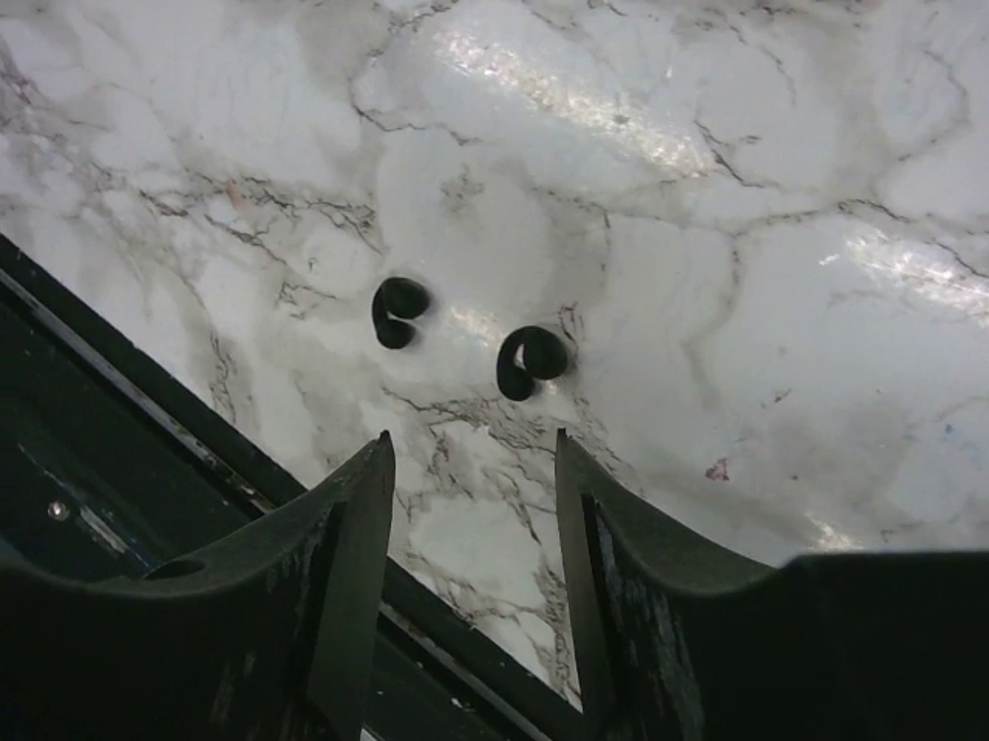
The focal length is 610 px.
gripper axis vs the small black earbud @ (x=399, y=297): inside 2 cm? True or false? False
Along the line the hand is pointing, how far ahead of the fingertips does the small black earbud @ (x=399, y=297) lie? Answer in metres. Moving straight along its axis, the tool tip reaches the level of the small black earbud @ (x=399, y=297) after 0.082 m.
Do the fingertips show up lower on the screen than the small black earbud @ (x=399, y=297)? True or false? True.
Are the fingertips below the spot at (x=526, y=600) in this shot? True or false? False.
